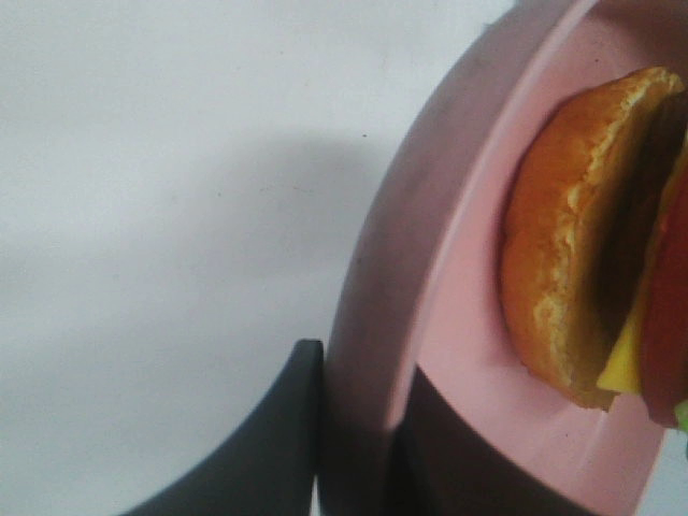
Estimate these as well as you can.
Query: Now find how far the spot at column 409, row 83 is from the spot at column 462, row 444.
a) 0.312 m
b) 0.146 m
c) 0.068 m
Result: a
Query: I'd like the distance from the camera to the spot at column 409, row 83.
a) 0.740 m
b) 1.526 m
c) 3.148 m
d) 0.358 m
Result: d
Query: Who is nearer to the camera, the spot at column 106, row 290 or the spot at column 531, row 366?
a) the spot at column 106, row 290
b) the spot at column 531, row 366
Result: b
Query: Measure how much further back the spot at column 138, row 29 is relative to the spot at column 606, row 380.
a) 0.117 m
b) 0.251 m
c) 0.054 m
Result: a
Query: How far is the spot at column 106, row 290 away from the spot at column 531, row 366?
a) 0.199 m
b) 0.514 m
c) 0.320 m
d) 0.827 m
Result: a
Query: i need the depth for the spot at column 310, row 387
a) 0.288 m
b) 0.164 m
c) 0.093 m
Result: c
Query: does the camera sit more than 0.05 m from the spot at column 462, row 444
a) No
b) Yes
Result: b
